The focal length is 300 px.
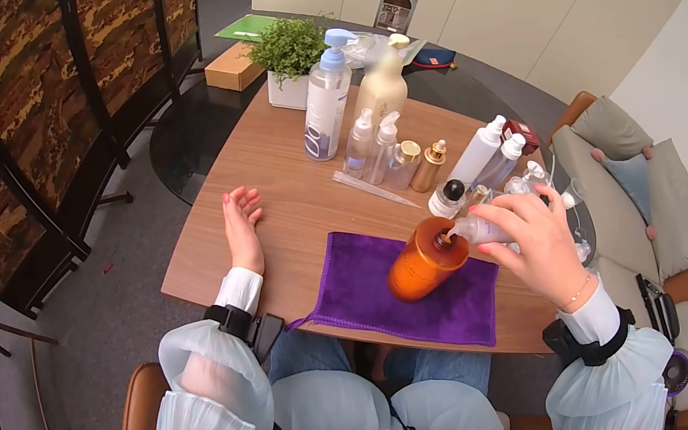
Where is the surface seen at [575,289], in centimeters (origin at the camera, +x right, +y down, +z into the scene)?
(21.6, 6.8, 21.6)

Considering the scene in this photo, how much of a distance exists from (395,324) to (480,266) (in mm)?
178

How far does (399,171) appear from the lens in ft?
1.695

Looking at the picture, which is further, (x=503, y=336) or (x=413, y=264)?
(x=503, y=336)

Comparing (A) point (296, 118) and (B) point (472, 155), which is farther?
(A) point (296, 118)

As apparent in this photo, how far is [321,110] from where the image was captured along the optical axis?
0.456 meters

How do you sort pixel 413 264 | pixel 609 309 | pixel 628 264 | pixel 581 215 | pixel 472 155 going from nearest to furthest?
pixel 609 309 → pixel 413 264 → pixel 472 155 → pixel 581 215 → pixel 628 264

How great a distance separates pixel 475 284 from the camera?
0.445 m

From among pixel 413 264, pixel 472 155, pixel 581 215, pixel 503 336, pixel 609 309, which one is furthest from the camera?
pixel 581 215

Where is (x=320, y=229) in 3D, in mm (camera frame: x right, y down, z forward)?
(-37, 23, 482)

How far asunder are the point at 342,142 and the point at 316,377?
0.425m

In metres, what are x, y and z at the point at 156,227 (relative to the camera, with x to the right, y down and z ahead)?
(-0.820, 0.038, 1.123)

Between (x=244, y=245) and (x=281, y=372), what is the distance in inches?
10.06

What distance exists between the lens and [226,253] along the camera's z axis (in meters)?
0.419

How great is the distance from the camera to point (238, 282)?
364 mm

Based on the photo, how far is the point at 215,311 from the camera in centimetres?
34.3

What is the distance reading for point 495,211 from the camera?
258 millimetres

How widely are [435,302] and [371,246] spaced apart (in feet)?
0.432

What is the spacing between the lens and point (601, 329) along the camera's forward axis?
0.197 metres

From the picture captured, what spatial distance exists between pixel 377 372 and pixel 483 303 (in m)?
0.553

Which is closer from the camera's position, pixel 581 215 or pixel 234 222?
pixel 234 222

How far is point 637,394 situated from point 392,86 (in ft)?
1.746

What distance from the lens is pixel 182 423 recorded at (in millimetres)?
222
